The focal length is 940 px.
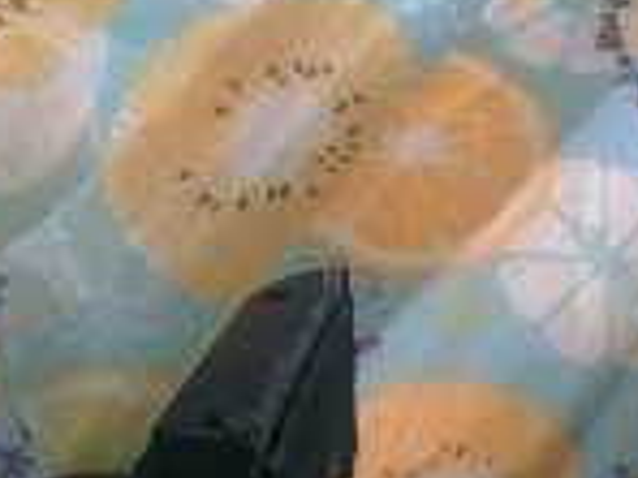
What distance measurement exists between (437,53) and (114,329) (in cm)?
6.6

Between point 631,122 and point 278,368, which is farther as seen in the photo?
point 631,122

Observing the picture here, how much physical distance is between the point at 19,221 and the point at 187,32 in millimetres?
37

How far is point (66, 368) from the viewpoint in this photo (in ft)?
0.46

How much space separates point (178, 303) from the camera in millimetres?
145

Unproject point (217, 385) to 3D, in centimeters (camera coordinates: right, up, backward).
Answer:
(-0.8, -1.2, -8.0)

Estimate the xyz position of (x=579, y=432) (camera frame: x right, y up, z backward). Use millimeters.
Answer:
(46, -34, -159)

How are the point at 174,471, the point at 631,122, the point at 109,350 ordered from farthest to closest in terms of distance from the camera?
the point at 631,122 → the point at 109,350 → the point at 174,471

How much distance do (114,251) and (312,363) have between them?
0.06 m

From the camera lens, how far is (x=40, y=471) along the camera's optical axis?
0.12m

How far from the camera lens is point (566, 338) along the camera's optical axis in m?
0.17

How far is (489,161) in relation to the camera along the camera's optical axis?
18.2 centimetres

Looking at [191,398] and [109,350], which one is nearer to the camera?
[191,398]

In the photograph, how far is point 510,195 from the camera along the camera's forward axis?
7.01 inches

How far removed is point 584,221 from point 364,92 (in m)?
0.05

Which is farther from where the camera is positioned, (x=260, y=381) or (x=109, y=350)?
(x=109, y=350)

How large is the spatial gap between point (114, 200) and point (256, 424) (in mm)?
77

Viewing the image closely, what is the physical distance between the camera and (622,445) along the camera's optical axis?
157mm

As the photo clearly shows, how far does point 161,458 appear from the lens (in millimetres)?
74

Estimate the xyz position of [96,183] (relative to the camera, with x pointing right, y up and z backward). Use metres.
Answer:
(-0.031, 0.008, -0.144)

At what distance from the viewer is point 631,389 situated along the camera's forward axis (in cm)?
16.2

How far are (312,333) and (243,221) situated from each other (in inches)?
2.32

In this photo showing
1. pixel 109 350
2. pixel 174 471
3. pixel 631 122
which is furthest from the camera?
pixel 631 122
